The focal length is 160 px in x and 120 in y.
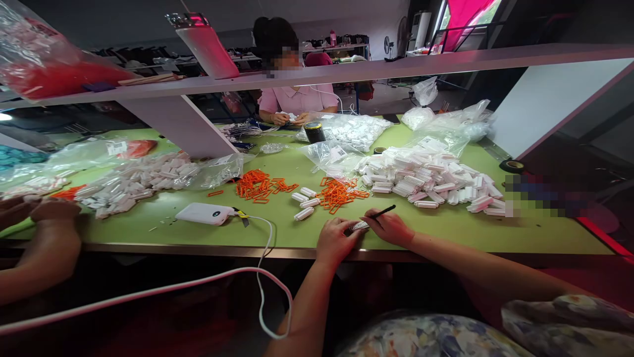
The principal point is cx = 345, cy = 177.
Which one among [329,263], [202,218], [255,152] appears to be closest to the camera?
[329,263]

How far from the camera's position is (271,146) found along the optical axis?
27.63 inches

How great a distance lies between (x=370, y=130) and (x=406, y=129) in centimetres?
21.3

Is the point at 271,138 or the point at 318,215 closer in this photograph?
the point at 318,215

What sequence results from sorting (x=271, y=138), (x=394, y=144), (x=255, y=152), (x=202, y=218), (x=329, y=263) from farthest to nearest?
(x=271, y=138) > (x=255, y=152) > (x=394, y=144) > (x=202, y=218) > (x=329, y=263)

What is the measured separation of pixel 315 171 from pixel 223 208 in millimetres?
308

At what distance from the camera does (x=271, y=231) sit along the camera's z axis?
1.340 ft

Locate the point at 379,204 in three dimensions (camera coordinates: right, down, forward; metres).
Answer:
(0.098, 0.103, 0.459)

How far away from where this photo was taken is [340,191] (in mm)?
494

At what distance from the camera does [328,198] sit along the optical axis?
1.582 ft

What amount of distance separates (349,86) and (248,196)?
472.5 cm

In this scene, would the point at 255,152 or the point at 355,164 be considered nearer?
the point at 355,164

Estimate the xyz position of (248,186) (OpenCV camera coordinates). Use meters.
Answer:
(-0.333, 0.041, 0.554)

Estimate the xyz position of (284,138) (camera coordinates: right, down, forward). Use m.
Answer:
(-0.308, -0.264, 0.821)

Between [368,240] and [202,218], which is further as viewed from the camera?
[202,218]

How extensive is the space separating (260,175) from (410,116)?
0.758 meters

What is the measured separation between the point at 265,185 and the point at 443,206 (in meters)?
0.561

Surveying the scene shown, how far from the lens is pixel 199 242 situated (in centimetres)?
43.4

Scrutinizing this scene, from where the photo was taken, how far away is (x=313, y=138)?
0.592m

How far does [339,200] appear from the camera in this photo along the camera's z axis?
1.550 ft

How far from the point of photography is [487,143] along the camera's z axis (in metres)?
0.640

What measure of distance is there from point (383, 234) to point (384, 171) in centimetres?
25.3

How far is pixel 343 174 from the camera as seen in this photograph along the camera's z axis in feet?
1.732
